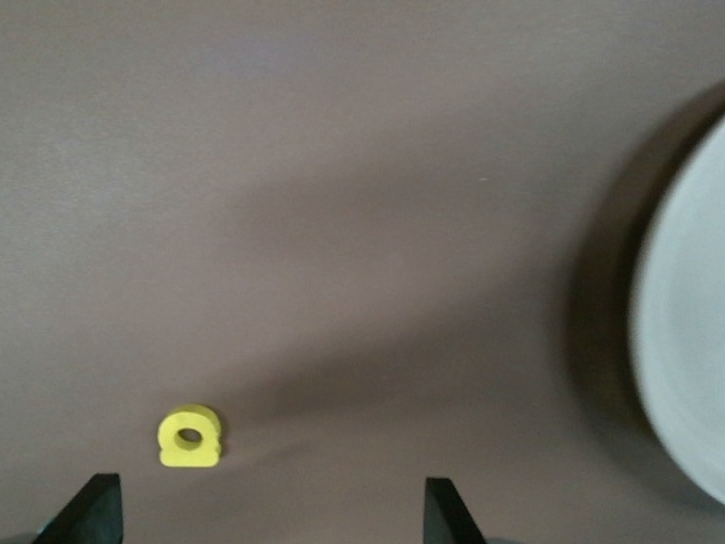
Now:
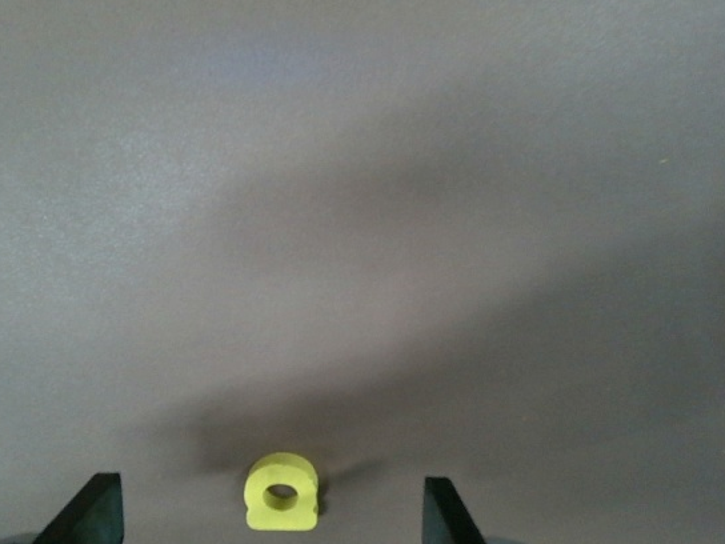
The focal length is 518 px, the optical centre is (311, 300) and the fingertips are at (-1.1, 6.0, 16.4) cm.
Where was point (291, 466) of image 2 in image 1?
[198, 414]
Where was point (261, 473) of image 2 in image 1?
[172, 419]
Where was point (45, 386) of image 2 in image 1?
[16, 365]
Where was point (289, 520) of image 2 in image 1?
[195, 458]
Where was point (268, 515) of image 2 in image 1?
[178, 454]
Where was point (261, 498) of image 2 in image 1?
[172, 439]
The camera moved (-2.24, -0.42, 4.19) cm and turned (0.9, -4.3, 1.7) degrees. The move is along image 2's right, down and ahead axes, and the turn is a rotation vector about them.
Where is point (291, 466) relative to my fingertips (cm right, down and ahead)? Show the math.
Same point in image 1: (198, 414)
Lens distortion: small
Corrected for the turn = (198, 414) rotated by (-0.9, 4.3, -1.7) degrees = (241, 424)
Shift in x = 241 - 291 = -50 px
Pixels from centre = 241 - 311 = -70 px
Depth = (focal length × move right - pixels from centre × move ahead) / shift = (518 × (-2.24) - (-70) × 4.19) / (-50) = (-1160.32 - (-293.3)) / (-50) = -867.02 / (-50) = 17.3 cm
Right of the camera = (x - centre x) × depth / focal length = (291 - 311) × 17.3 / 518 = -0.7 cm
Down from the camera = (y - centre y) × depth / focal length = (466 - 300) × 17.3 / 518 = 5.5 cm
Offset = (right, down, depth) - fingertips = (-0.7, 5.5, 17.3) - (-1.1, 6.0, 16.4) = (0.4, -0.5, 0.9) cm
If I closed now, would that point be between the fingertips? maybe
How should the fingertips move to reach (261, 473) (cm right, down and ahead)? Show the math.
Same point in image 1: (172, 419)
Lens distortion: small
Corrected for the turn = (172, 419) rotated by (-0.9, 4.3, -1.7) degrees = (216, 429)
Shift in x = 216 - 261 = -45 px
Pixels from centre = 216 - 311 = -95 px
Depth = (focal length × move right - pixels from centre × move ahead) / shift = (518 × (-2.24) - (-95) × 4.19) / (-45) = (-1160.32 - (-398.05)) / (-45) = -762.27 / (-45) = 16.9 cm
Right of the camera = (x - centre x) × depth / focal length = (261 - 311) × 16.9 / 518 = -1.6 cm
Down from the camera = (y - centre y) × depth / focal length = (473 - 300) × 16.9 / 518 = 5.6 cm
Offset = (right, down, depth) - fingertips = (-1.6, 5.6, 16.9) - (-1.1, 6.0, 16.4) = (-0.5, -0.4, 0.5) cm
If I closed now, would that point be between the fingertips? maybe
